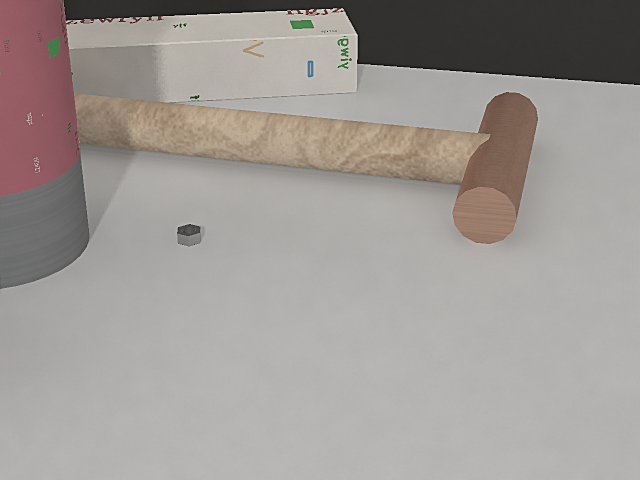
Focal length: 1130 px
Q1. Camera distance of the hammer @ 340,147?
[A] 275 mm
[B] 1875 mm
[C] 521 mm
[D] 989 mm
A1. [C] 521 mm

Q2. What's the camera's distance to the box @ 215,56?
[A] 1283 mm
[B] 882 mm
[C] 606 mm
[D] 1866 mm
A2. [C] 606 mm

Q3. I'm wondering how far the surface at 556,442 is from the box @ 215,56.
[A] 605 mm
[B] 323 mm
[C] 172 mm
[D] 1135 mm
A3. [B] 323 mm

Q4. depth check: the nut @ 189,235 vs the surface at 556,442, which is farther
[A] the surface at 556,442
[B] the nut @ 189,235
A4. [B] the nut @ 189,235

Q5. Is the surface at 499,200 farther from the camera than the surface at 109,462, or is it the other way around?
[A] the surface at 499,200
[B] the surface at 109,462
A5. [A] the surface at 499,200

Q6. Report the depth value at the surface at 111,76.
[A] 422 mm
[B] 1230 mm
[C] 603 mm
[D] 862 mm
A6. [C] 603 mm

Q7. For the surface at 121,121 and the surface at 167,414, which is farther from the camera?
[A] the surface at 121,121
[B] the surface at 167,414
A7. [A] the surface at 121,121

